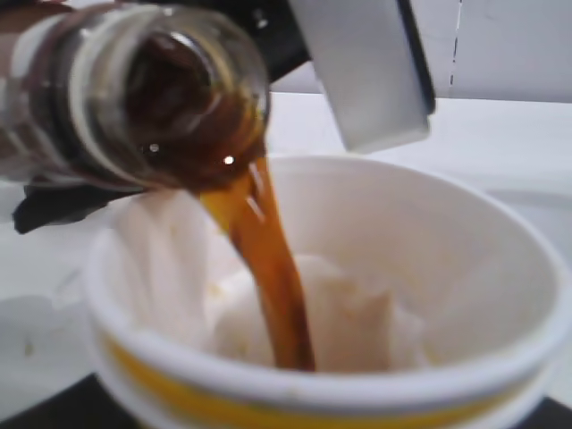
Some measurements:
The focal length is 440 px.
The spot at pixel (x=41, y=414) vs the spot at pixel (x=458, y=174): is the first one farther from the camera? Nope.
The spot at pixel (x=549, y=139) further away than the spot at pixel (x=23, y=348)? Yep.
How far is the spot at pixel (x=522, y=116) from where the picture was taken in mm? About 484mm.
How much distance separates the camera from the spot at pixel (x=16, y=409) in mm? About 186mm.
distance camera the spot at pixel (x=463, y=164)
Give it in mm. About 388mm.
